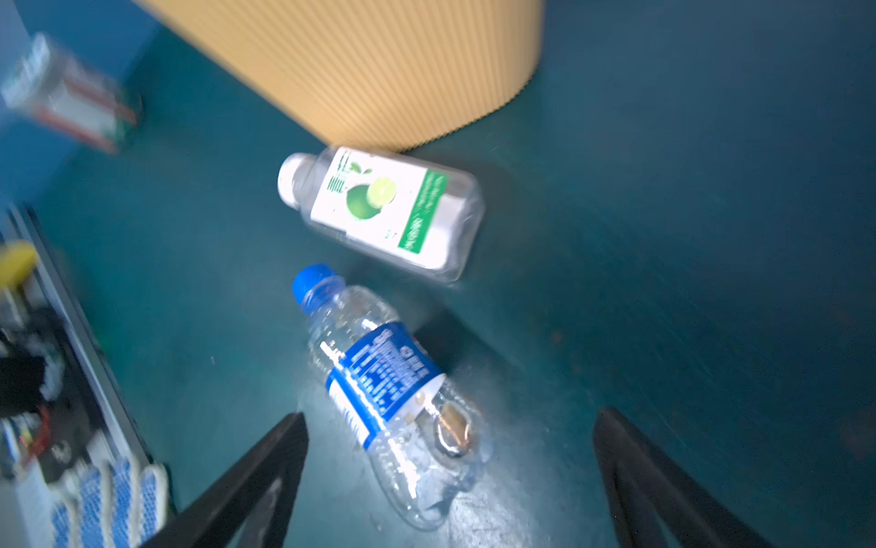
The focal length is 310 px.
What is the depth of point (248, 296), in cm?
28.2
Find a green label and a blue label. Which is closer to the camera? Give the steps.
Green label: pixel (383, 209), depth: about 20.7 cm
Blue label: pixel (379, 375), depth: about 16.3 cm
Comparison: 16.3 < 20.7
Closer to the camera: blue label
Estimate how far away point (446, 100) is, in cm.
21.4
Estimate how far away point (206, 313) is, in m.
0.293
